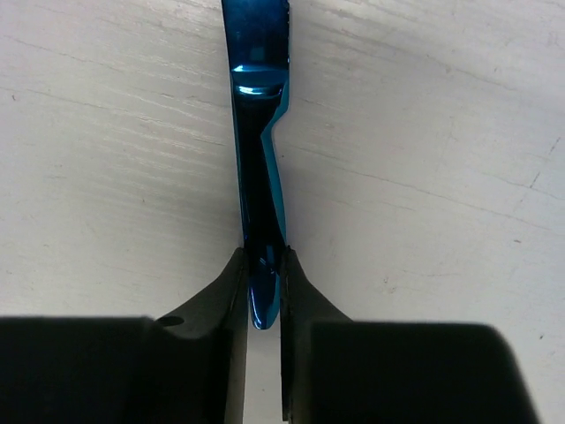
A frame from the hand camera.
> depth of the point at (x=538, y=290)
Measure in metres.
About 0.159m
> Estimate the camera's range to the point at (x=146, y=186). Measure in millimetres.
About 126mm
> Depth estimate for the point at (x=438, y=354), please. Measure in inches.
About 1.2in
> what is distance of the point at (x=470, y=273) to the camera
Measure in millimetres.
About 152mm
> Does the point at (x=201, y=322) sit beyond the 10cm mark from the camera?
No
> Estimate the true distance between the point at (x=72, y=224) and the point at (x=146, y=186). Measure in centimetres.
About 3.6cm
